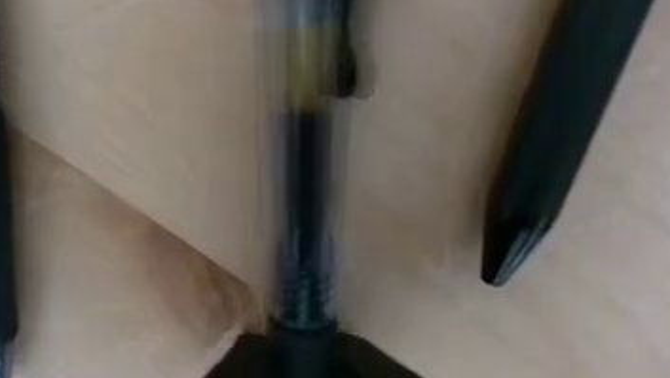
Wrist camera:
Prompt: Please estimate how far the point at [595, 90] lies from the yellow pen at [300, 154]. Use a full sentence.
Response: Measured in 3D, the distance from the point at [595, 90] to the yellow pen at [300, 154] is 3.5 cm.

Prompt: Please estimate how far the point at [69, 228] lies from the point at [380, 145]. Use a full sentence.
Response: Measured in 3D, the distance from the point at [69, 228] to the point at [380, 145] is 4.6 cm.

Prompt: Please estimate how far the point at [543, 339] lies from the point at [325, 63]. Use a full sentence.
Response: Measured in 3D, the distance from the point at [543, 339] to the point at [325, 63] is 4.4 cm.

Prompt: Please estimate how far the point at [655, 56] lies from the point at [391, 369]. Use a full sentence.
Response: Measured in 3D, the distance from the point at [655, 56] to the point at [391, 369] is 5.0 cm.

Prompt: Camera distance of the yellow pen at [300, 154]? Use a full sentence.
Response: In this image, the depth of the yellow pen at [300, 154] is roughly 8.3 cm.

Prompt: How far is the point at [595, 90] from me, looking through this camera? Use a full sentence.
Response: The point at [595, 90] has a depth from the camera of 7.6 cm.

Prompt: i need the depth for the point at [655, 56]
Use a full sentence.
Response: In this image, the depth of the point at [655, 56] is roughly 7.6 cm.

